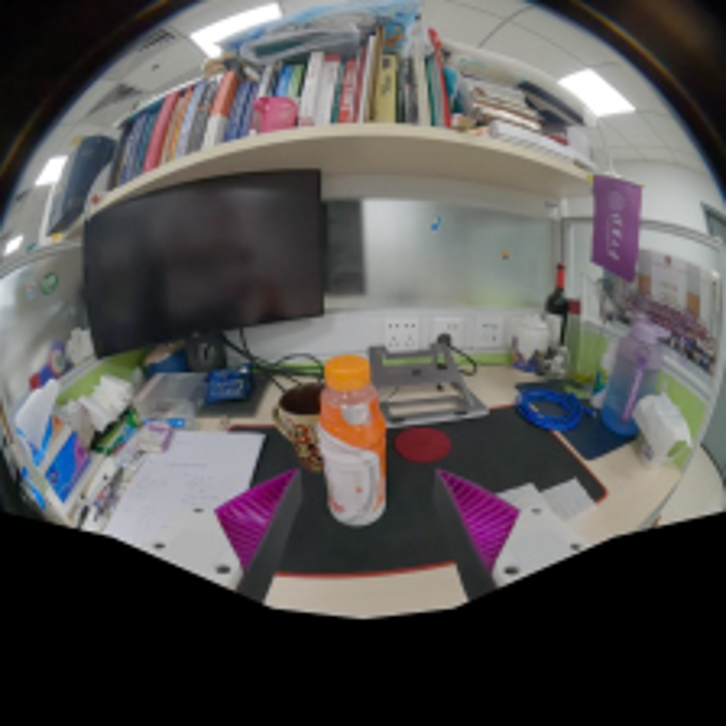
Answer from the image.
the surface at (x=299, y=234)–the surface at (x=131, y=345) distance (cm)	42.9
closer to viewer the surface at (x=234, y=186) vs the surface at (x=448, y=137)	surface at (x=448, y=137)
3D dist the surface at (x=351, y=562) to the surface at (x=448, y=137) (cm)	58.7
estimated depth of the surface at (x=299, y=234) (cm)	52.1
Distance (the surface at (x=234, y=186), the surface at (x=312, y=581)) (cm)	63.2
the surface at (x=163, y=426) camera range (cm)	41.7
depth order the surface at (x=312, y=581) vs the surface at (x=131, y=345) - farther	surface at (x=131, y=345)
